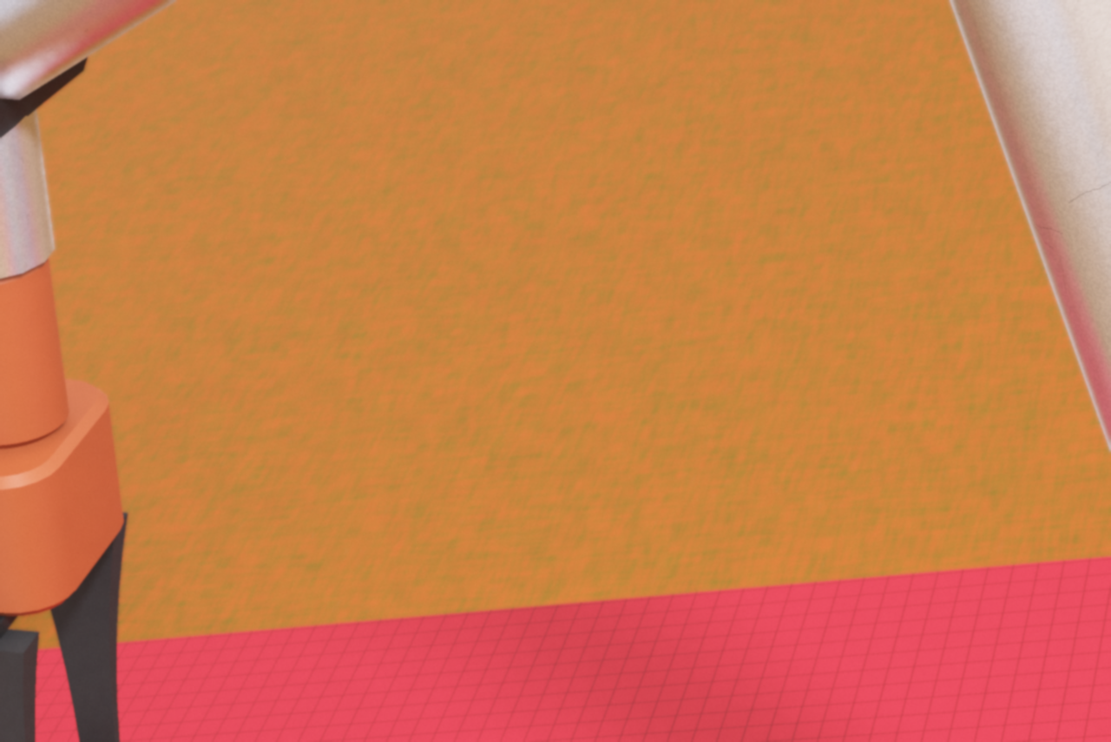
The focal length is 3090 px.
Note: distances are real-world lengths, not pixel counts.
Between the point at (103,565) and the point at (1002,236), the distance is 2.15 m.
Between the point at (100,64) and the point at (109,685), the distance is 3.29 m.
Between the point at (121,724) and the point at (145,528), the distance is 1.75 m.
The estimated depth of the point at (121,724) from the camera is 1.40 m.
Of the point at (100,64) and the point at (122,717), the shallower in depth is the point at (122,717).
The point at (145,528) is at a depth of 3.13 m.
